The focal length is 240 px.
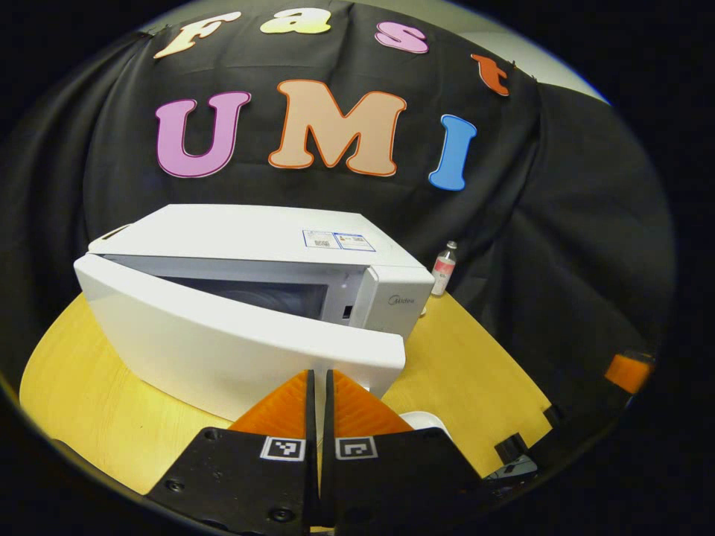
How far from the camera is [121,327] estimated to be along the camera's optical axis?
133mm

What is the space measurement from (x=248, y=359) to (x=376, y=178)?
615mm

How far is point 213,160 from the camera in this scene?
19.92 inches

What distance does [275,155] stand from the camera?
534mm

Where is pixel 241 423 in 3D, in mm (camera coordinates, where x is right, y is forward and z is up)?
(-45, 69, -74)

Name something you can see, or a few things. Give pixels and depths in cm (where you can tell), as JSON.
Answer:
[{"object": "white microwave", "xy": [262, 238], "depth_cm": 25.5}, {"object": "wooden table", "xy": [83, 380]}]

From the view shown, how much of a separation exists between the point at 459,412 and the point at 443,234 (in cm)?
58.7

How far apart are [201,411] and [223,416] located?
50 millimetres

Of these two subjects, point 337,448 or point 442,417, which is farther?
point 442,417

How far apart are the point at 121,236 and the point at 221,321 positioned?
241 mm

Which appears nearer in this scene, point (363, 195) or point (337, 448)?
point (337, 448)

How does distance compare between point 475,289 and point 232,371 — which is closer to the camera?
point 232,371

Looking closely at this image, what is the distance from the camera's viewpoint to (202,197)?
1.819 ft

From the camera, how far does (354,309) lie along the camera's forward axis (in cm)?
26.6

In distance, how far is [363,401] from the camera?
98 mm

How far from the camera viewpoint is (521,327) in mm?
760

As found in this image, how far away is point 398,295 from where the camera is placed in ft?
0.794

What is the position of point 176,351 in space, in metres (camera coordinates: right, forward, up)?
(-0.139, 0.137, -0.076)
